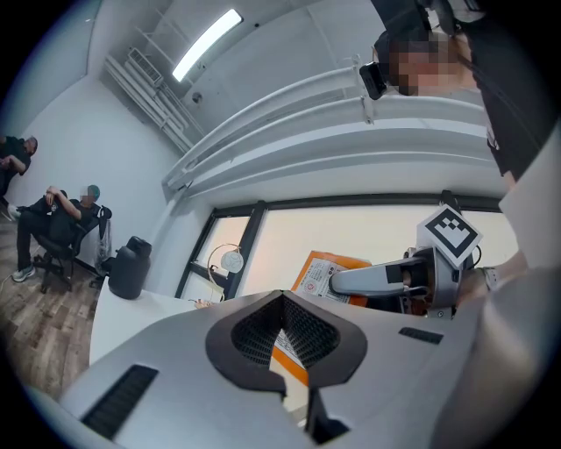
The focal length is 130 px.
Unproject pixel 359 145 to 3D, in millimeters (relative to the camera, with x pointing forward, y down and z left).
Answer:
(789, -575, -569)

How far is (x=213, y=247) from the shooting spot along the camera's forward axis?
151.4 centimetres

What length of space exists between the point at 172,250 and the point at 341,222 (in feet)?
6.212

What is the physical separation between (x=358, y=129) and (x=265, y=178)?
82.9cm

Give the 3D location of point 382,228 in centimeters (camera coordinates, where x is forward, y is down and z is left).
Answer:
(79.5, 2.7, -71.2)

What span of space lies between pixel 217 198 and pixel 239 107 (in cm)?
160.2

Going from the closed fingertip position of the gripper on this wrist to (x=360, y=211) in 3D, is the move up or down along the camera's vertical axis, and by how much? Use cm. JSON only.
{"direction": "up", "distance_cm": 15.3}

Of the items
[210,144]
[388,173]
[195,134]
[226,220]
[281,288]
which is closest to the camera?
[388,173]

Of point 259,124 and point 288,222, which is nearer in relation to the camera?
point 288,222

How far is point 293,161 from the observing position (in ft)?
3.535

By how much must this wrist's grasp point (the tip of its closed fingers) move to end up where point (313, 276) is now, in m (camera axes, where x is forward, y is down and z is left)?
(0.051, 0.014, -0.034)

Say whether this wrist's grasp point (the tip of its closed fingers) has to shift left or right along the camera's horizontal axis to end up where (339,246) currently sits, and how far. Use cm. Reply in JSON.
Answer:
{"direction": "right", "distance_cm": 41.0}

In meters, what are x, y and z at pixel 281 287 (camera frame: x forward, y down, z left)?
(0.947, 0.476, -0.006)

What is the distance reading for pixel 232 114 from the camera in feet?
5.935

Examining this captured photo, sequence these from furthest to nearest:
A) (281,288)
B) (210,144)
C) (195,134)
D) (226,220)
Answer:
1. (195,134)
2. (226,220)
3. (210,144)
4. (281,288)

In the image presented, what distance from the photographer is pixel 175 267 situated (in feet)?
4.506

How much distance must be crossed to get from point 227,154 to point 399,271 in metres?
1.435

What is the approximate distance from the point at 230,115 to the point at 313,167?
2.079 m

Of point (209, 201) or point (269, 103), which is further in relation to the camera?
point (209, 201)

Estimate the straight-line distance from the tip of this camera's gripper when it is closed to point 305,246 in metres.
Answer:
0.934

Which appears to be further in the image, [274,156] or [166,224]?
[166,224]

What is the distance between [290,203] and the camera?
48.26 inches

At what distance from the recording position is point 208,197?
5.335 feet

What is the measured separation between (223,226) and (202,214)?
0.410 meters

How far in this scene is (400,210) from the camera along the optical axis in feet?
2.556

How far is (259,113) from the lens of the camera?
2.533 ft

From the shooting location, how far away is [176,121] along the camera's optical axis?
62.93 inches
